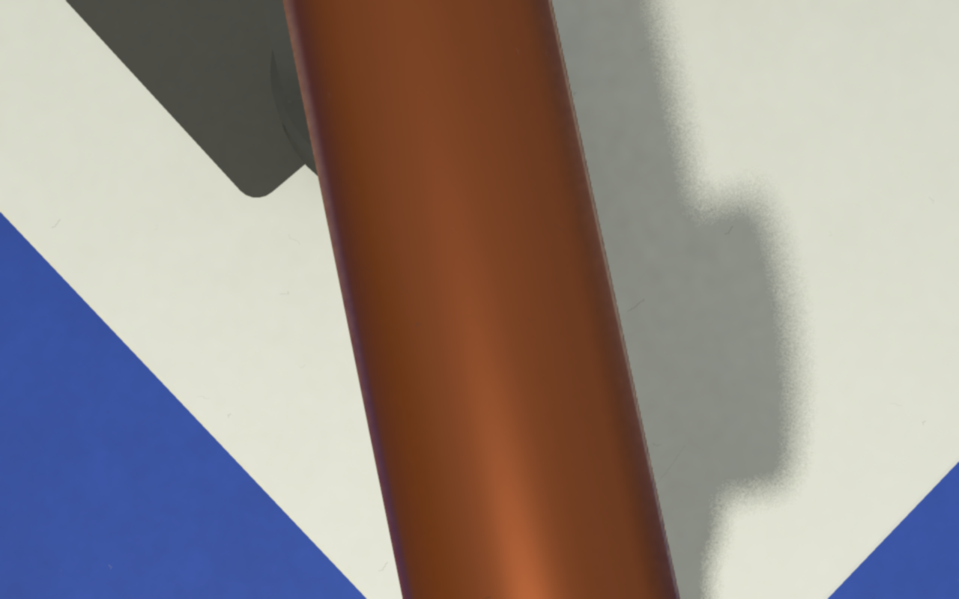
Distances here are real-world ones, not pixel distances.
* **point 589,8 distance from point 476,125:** 46.1cm
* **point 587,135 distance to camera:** 86.4cm
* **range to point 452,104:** 43.9cm
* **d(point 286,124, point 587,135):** 16.0cm
